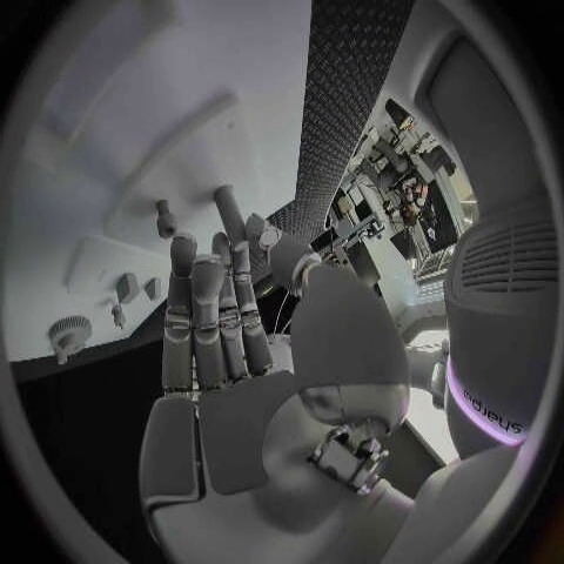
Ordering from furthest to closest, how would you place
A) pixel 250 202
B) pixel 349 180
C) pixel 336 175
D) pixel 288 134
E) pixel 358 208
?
1. pixel 358 208
2. pixel 349 180
3. pixel 336 175
4. pixel 250 202
5. pixel 288 134

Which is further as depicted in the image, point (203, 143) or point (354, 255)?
point (354, 255)

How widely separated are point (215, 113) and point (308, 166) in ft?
0.457

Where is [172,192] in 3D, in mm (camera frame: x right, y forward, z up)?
(-73, 87, 49)

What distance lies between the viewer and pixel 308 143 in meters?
0.139

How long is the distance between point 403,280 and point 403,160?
2483 mm

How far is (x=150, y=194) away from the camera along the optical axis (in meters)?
0.076

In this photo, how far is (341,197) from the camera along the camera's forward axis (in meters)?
1.234

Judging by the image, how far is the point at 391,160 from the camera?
159.4cm

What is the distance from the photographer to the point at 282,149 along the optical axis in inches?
4.90

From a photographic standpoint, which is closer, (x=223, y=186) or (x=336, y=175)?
(x=223, y=186)

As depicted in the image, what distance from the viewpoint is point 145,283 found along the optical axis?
0.145 m

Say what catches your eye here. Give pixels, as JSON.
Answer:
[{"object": "pale casing", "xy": [494, 405]}]

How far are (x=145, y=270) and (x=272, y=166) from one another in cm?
15.7

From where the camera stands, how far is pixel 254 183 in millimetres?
144

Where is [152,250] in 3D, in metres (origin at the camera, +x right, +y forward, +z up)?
(-0.119, 0.120, 0.023)

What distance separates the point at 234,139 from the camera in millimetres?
87

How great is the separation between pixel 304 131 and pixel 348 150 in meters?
0.109
